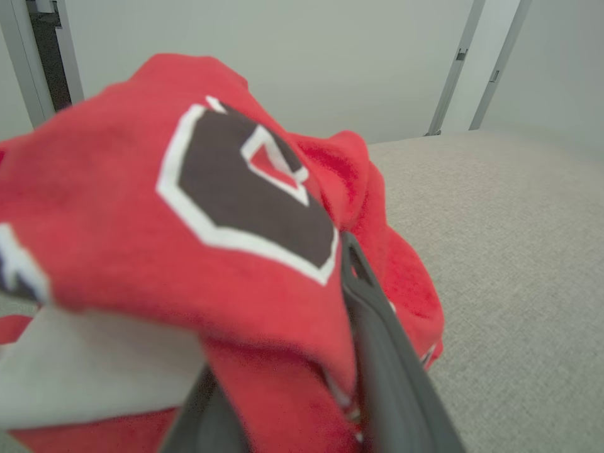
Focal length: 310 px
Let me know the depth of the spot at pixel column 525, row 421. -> about 151 millimeters
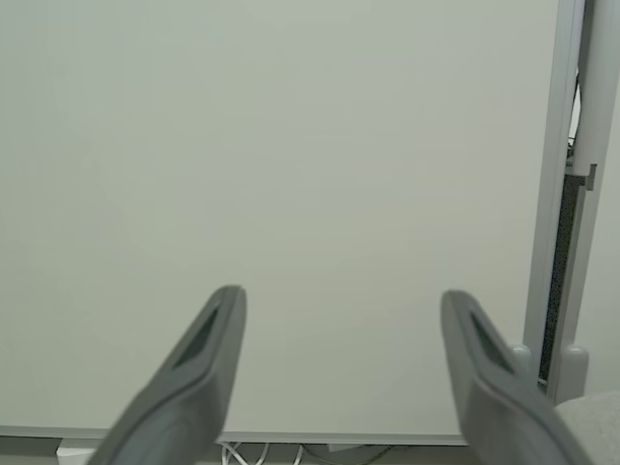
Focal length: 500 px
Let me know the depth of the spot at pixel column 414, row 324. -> about 698 millimeters
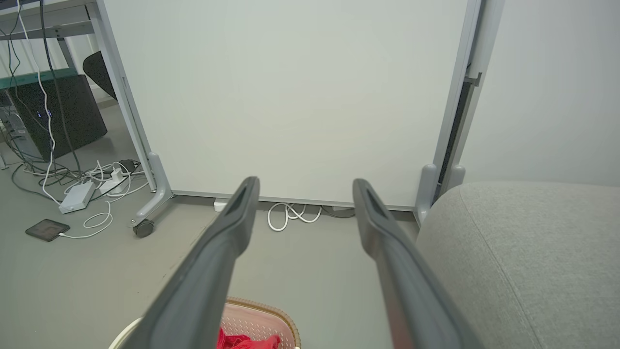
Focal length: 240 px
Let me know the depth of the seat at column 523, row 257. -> about 270 millimeters
